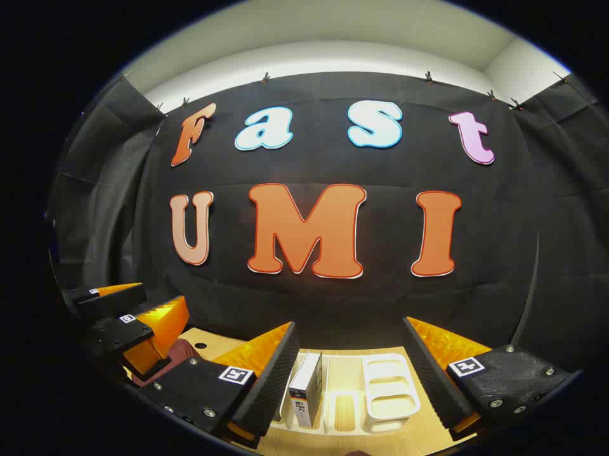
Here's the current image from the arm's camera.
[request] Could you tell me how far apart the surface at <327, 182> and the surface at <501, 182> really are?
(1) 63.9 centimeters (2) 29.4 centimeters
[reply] (1)
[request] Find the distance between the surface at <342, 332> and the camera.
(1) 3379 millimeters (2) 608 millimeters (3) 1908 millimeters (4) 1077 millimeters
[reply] (2)
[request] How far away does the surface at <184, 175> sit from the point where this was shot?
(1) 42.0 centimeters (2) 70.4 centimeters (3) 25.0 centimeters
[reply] (2)
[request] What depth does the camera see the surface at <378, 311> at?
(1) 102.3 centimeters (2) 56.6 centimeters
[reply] (2)
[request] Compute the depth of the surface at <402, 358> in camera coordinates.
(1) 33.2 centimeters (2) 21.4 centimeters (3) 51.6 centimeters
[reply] (1)
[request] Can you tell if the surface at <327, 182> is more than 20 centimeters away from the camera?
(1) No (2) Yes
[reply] (2)
